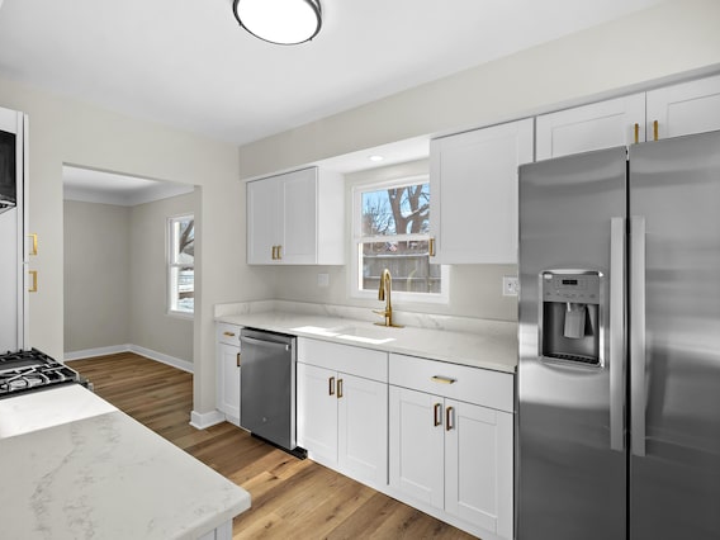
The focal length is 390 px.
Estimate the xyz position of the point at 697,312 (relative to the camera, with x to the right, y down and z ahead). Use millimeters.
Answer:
(1057, 132, 1161)

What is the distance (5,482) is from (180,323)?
465 centimetres

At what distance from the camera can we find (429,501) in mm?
2027

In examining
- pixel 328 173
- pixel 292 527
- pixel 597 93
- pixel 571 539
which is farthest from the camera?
pixel 328 173

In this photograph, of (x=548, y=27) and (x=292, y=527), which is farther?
(x=292, y=527)

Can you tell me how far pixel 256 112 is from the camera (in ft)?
9.23

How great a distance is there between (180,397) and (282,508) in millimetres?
2369

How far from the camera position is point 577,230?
54.9 inches

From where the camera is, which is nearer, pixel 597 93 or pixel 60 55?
pixel 597 93

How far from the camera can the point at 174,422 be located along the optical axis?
342 cm

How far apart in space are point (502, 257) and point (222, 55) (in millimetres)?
1830

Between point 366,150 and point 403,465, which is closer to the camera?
point 403,465

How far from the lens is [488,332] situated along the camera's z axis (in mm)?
2452

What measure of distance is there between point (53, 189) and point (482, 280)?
2794 millimetres

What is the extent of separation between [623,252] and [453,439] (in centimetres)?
119

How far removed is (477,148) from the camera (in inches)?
83.5

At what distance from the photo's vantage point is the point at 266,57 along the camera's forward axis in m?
2.08

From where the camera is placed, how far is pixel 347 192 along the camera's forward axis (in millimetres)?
3292

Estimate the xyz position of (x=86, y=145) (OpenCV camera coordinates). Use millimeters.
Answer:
(-1831, -841, 2679)

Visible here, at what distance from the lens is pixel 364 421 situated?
91.0 inches

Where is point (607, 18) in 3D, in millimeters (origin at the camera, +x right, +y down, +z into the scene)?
(1083, -1099, 1638)

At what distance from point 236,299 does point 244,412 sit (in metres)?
1.01

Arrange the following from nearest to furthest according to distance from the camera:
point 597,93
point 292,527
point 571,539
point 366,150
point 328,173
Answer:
point 571,539 < point 597,93 < point 292,527 < point 366,150 < point 328,173
